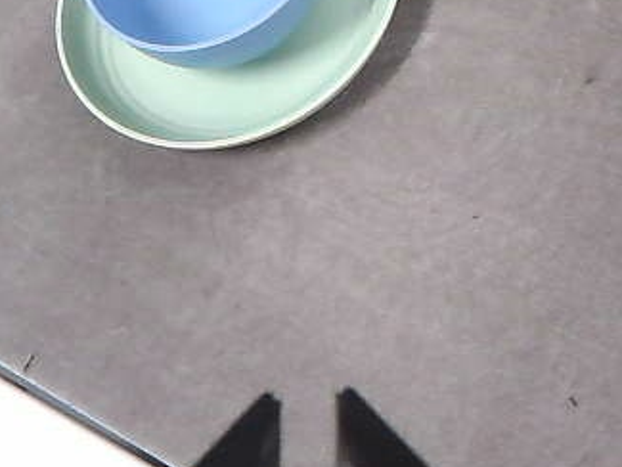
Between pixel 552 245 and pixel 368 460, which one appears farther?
pixel 552 245

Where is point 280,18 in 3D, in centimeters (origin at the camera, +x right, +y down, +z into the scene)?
(-1.5, -10.4, 41.4)

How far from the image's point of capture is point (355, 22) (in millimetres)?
452

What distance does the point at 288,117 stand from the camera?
43.3cm

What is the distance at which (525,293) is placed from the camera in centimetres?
39.0

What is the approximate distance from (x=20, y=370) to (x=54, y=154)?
0.12 meters

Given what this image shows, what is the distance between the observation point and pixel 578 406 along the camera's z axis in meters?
0.37

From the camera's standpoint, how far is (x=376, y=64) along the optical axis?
450 millimetres

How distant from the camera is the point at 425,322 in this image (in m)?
0.40

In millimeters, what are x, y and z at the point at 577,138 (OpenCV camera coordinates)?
(125, -45, 408)

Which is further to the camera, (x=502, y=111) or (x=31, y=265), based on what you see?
(x=31, y=265)

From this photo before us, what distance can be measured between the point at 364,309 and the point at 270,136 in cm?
10.8

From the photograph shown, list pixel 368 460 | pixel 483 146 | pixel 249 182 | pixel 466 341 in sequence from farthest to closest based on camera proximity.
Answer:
1. pixel 249 182
2. pixel 483 146
3. pixel 466 341
4. pixel 368 460

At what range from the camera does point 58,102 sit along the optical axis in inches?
19.50

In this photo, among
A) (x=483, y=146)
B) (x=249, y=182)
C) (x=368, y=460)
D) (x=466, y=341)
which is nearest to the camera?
(x=368, y=460)

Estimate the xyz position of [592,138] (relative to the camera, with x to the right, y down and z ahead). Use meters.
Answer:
(0.132, -0.045, 0.406)

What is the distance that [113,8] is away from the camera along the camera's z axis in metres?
0.45

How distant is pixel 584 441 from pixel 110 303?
0.24 m

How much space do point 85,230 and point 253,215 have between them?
9.5 cm

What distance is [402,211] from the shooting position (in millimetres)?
416

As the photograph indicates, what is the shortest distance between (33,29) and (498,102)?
0.28 metres

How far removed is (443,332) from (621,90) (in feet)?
0.47

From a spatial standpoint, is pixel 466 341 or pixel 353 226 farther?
pixel 353 226
